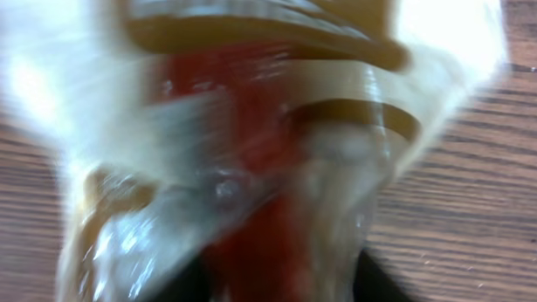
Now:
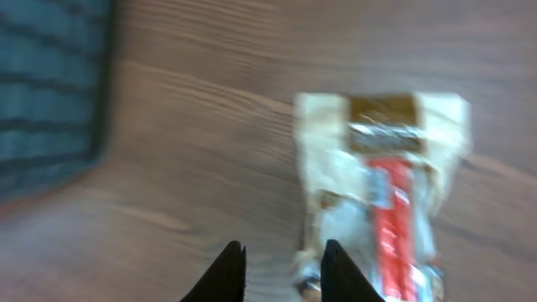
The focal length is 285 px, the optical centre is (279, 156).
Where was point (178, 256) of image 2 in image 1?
out of view
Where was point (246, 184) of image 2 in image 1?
out of view
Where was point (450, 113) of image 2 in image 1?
out of view
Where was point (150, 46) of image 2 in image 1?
out of view
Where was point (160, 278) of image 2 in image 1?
out of view
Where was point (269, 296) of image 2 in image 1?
out of view
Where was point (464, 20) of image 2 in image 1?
out of view
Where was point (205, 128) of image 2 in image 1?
out of view
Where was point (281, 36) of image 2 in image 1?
out of view
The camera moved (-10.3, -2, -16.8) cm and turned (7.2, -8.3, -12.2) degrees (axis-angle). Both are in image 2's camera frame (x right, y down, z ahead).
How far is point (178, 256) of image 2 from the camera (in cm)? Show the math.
Match in image 1: out of view, so can't triangulate
Depth by eye: about 33.1 cm
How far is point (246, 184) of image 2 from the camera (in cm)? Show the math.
Match in image 1: out of view, so can't triangulate
Depth by eye: about 31.1 cm
